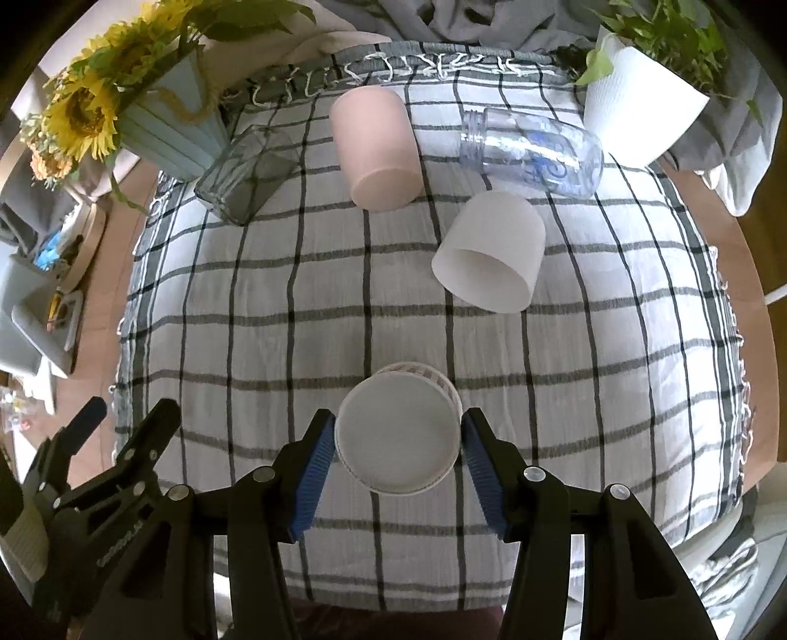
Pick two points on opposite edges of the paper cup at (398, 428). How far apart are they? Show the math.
Physical span ~ 4.9 cm
Opposite edges: (335, 424), (461, 433)
Span in pixels = sqrt((461 - 335)**2 + (433 - 424)**2) = 126 px
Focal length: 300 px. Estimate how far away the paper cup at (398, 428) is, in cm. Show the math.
Depth = focal length * physical span / span in pixels = 300 * 4.9 / 126 = 11.7 cm
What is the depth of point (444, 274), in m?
0.200
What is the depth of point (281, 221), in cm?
25.1
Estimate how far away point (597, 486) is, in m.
0.173
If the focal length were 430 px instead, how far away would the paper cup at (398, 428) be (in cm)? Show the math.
Depth = focal length * physical span / span in pixels = 430 * 4.9 / 126 = 16.7 cm
